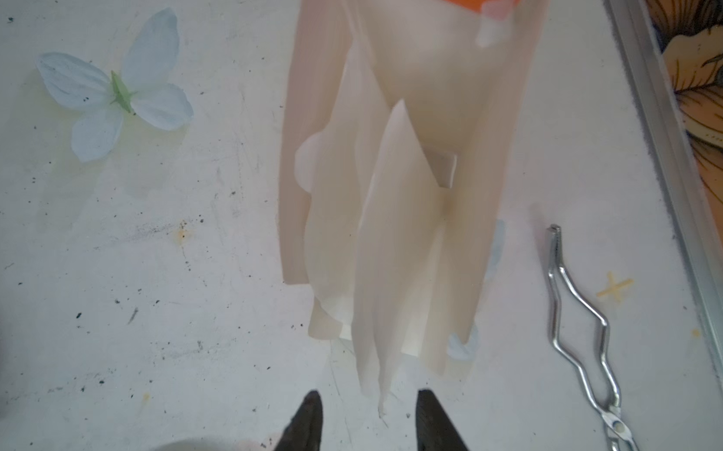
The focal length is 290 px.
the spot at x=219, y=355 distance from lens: 19.0 cm.
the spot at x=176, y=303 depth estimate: 19.6 cm.
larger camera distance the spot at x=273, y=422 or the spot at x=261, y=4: The spot at x=261, y=4.
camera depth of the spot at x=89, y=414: 19.2 cm.
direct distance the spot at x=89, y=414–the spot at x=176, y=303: 8.9 cm.
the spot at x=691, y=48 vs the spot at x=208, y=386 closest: The spot at x=208, y=386.
